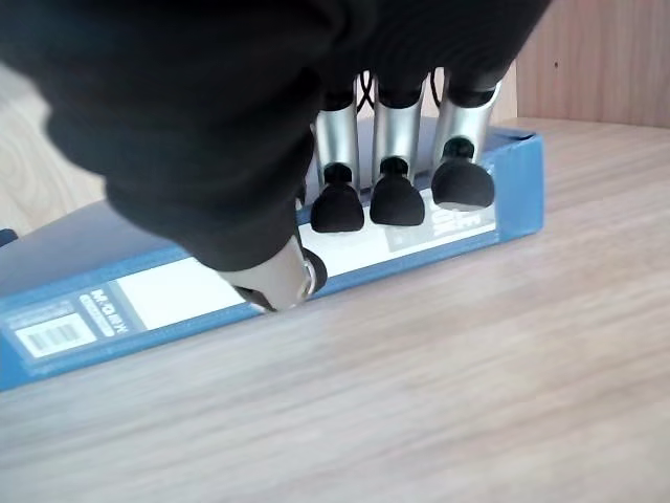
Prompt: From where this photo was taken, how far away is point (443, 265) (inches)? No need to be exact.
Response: About 6 inches from the camera.

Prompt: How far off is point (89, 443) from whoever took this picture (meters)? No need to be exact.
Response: Its depth is about 0.12 meters.

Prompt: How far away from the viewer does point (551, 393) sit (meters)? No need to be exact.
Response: 0.09 meters from the camera.

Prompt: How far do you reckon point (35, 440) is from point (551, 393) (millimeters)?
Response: My estimate is 176 millimeters.

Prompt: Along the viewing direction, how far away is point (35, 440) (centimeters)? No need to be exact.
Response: That's 12 centimeters.

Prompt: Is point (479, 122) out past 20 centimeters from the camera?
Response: No.

